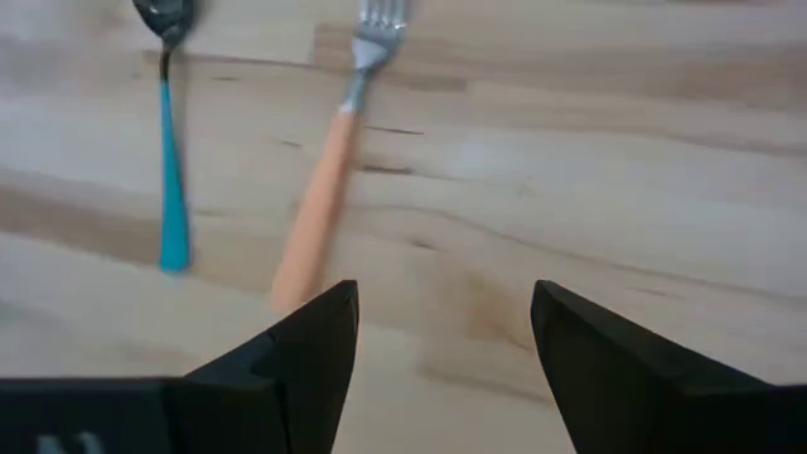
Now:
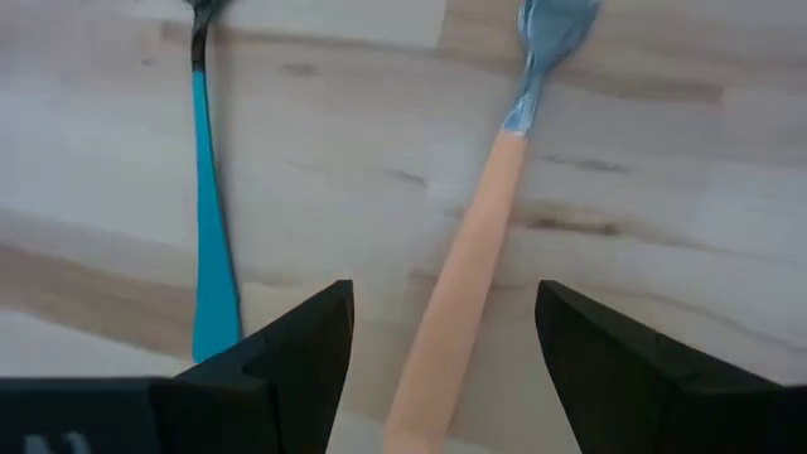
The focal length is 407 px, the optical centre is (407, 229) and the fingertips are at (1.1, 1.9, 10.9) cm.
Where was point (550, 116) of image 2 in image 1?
[371, 102]
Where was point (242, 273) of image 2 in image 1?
[190, 209]
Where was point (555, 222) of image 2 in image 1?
[378, 167]
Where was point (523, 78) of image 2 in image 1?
[353, 80]
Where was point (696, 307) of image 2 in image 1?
[456, 215]
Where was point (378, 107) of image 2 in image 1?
[274, 101]
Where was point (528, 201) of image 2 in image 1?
[361, 154]
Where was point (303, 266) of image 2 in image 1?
[226, 203]
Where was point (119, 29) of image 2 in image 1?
[117, 55]
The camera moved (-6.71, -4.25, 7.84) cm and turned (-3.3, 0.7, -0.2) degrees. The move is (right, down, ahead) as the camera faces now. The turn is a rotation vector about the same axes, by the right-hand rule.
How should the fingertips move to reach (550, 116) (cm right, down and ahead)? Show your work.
In image 1: (371, 102)
Lens distortion: small
Without the rotation = (371, 102) rotated by (3.3, -0.7, 0.2) degrees = (366, 75)
Parallax in x = 366 - 550 = -184 px
Pixels from centre = 366 - 407 = -41 px
Depth = (focal length * move right - pixels from centre * move ahead) / parallax = (407 * (-6.71) - (-41) * 7.84) / (-184) = (-2730.97 - (-321.44)) / (-184) = -2409.53 / (-184) = 13.1 cm
Right of the camera = (x - centre x) * depth / focal length = (550 - 407) * 13.1 / 407 = 4.6 cm
Down from the camera = (y - centre y) * depth / focal length = (116 - 229) * 13.1 / 407 = -3.6 cm
Offset = (right, down, depth) - fingertips = (4.6, -3.6, 13.1) - (1.1, 1.9, 10.9) = (3.5, -5.5, 2.2) cm
Between the fingers? no
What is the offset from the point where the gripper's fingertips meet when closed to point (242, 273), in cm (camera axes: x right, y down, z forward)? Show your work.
In image 1: (190, 209)
Lens distortion: small
Without the rotation = (190, 209) rotated by (3.3, -0.7, 0.2) degrees = (183, 184)
Parallax in y = 184 - 273 = -89 px
Pixels from centre = 184 - 229 = -45 px
Depth = (focal length * move down - pixels from centre * move ahead) / parallax = (407 * (-4.25) - (-45) * 7.84) / (-89) = (-1729.75 - (-352.8)) / (-89) = -1376.95 / (-89) = 15.5 cm
Right of the camera = (x - centre x) * depth / focal length = (242 - 407) * 15.5 / 407 = -6.3 cm
Down from the camera = (y - centre y) * depth / focal length = (273 - 229) * 15.5 / 407 = 1.7 cm
Offset = (right, down, depth) - fingertips = (-6.3, 1.7, 15.5) - (1.1, 1.9, 10.9) = (-7.4, -0.2, 4.6) cm
Between the fingers? no
